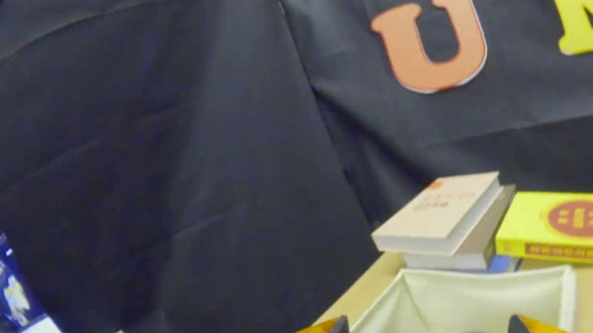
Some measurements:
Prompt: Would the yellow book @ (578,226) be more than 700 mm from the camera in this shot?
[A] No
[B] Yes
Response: A

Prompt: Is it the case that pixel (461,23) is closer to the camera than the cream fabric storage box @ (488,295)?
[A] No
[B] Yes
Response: A

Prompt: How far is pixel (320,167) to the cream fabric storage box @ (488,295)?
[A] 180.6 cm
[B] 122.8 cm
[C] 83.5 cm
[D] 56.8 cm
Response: C

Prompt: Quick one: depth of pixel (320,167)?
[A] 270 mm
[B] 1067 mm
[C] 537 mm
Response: B

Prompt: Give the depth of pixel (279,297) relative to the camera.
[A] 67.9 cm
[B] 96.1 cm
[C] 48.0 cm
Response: B

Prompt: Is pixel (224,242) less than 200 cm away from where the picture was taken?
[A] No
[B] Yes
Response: B

